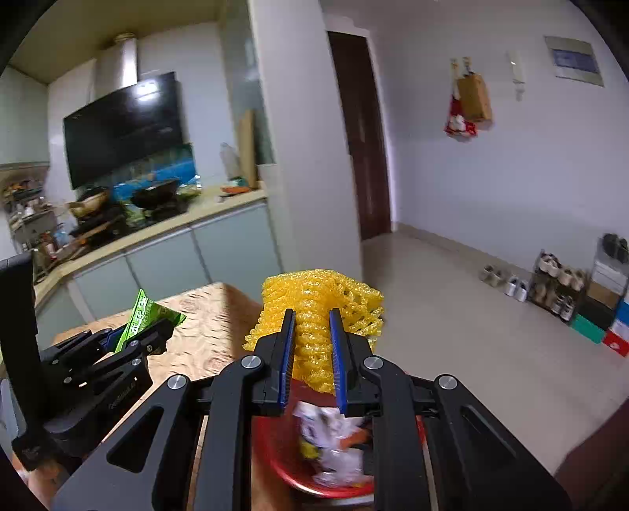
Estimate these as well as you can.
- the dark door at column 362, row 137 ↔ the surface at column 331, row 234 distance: 1.352 meters
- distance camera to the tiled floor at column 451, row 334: 1.085 meters
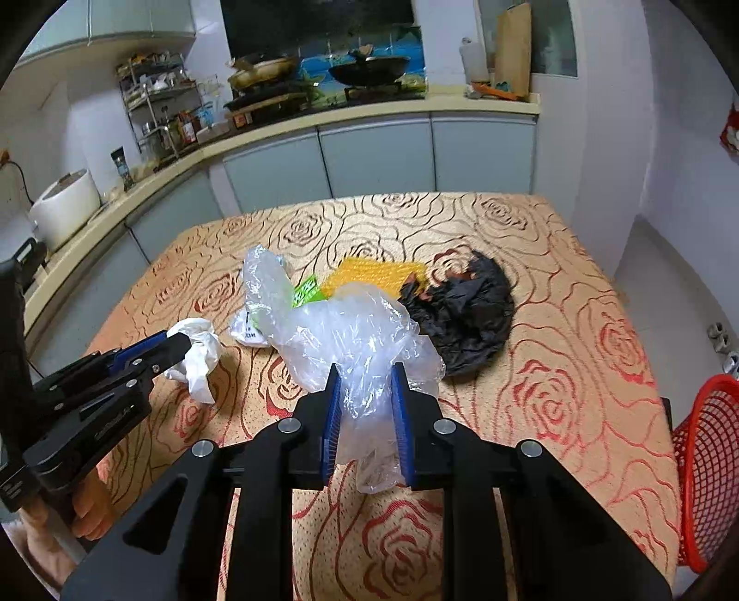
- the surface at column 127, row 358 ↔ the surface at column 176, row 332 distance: 0.044 meters
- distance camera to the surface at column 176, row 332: 0.172 meters
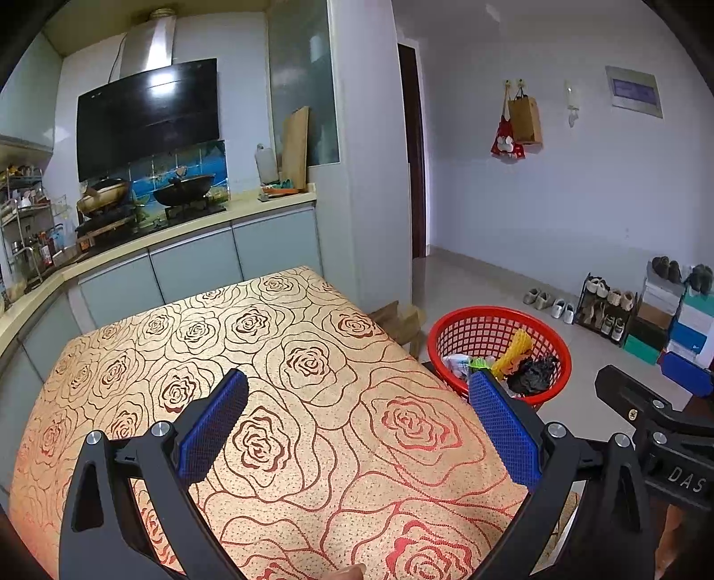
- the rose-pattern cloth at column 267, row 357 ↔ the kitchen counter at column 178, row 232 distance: 0.850 meters
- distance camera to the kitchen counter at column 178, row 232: 0.879 meters
